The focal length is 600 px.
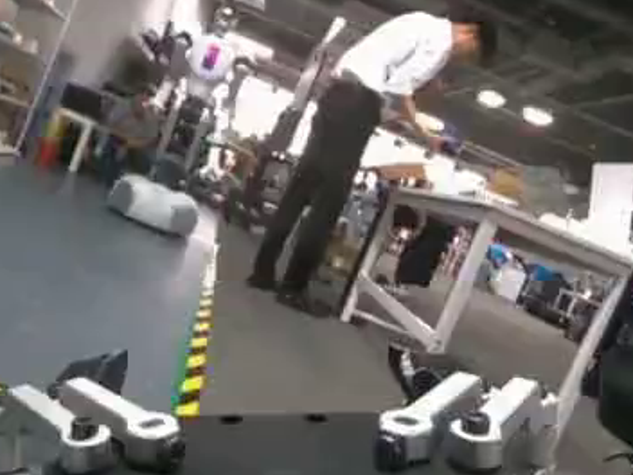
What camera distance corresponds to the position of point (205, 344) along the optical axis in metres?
2.00

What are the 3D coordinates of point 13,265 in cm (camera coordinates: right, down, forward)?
(-105.4, 9.8, 195.3)

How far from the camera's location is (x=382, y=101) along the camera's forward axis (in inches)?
122.90

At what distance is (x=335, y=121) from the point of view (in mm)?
3123

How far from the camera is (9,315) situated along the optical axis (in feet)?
4.96

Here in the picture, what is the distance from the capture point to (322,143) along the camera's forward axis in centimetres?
316.2

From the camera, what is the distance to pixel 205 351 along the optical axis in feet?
6.29

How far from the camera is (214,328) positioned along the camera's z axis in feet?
7.36

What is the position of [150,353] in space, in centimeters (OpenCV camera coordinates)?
(-48.3, 33.5, 168.7)

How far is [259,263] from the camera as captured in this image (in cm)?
345.0

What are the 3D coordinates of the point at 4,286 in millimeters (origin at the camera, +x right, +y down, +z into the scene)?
(-954, 153, 1715)

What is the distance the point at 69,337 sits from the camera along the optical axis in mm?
1542
